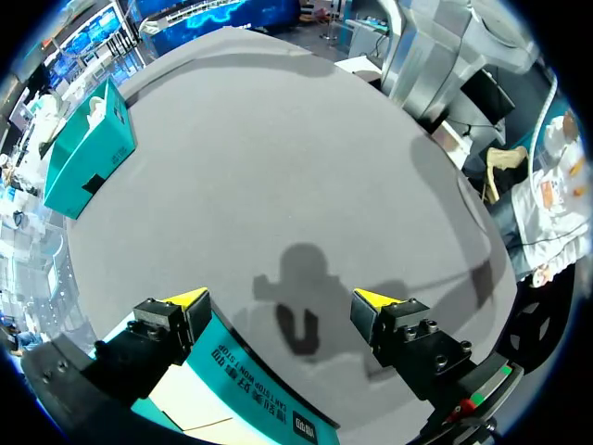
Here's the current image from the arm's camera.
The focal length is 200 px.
Which would the camera see as farther away: the tabletop at (x=279, y=167) or the surface at (x=186, y=306)? Answer in a sentence.

Of the two, the tabletop at (x=279, y=167) and the surface at (x=186, y=306), the farther is the tabletop at (x=279, y=167).

So how far is the tabletop at (x=279, y=167) from the surface at (x=451, y=177)? No need to be exact. Answer in a sentence.

A straight line from the tabletop at (x=279, y=167) to the surface at (x=451, y=177) would be 41 centimetres long.

Say the depth of the surface at (x=226, y=143). No need to be exact. Answer in a sentence.

From the lens, the surface at (x=226, y=143) is about 35 centimetres away.

Distance from the surface at (x=419, y=136) to the surface at (x=186, y=306)? No need to be exact. Answer in a sentence.

Taking depth into account, the surface at (x=186, y=306) and the surface at (x=419, y=136) are 53 centimetres apart.

From the camera, how far is the surface at (x=156, y=283)? No need to be exact. Answer in a sentence.

The surface at (x=156, y=283) lies at roughly 28 centimetres from the camera.

